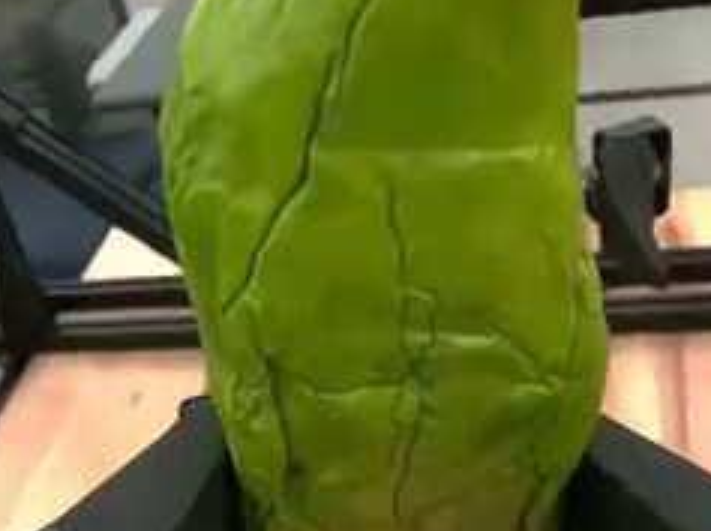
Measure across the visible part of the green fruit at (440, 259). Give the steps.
True size ~ 3.6 cm
Endpoints: (182, 251), (593, 265)
Size in the image = sqrt((593 - 182)**2 + (265 - 251)**2) = 411 px
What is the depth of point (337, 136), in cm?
7.8
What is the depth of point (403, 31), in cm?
7.4
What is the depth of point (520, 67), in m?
0.076
